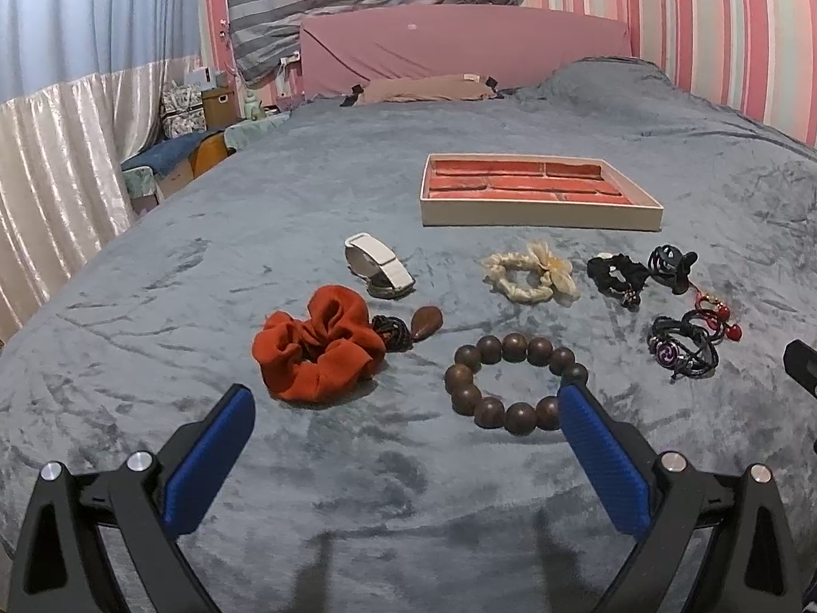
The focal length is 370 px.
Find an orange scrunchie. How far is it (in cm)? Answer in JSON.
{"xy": [338, 335], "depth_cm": 24.6}
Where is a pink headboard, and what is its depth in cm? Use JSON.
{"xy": [514, 44], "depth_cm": 171.7}
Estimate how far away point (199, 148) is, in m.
1.759
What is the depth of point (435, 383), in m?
0.251
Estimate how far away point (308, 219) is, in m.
0.507
